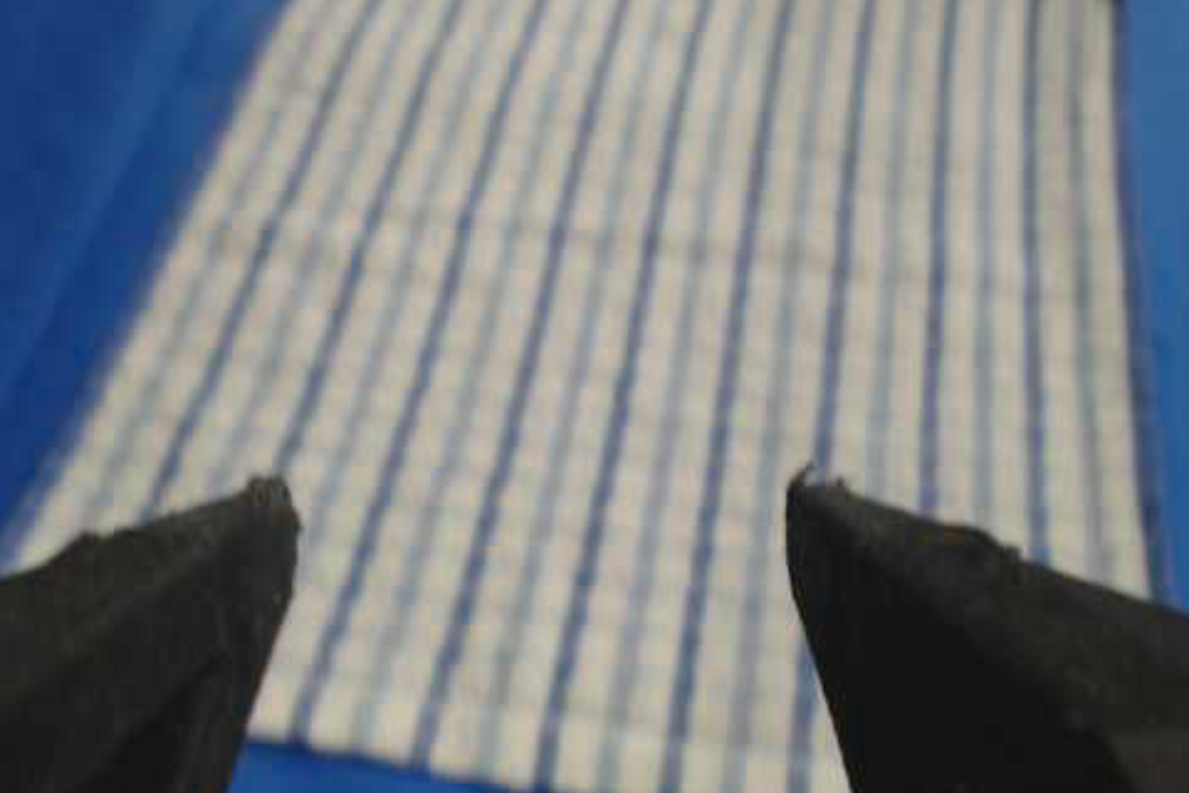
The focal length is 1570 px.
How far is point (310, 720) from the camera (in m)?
0.368
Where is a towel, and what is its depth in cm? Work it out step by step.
Position in the image: (611, 206)
Opposite edges: (131, 317), (1137, 385)
Size in the image = √((1137 − 131)² + (385 − 317)²) = 1008 px
Real size ≈ 28.1 cm
Depth = focal length × real size ÷ size in the image = 1570 × 28.1 ÷ 1008 = 43.8 cm
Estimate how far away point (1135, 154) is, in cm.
49.4
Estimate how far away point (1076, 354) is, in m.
0.441
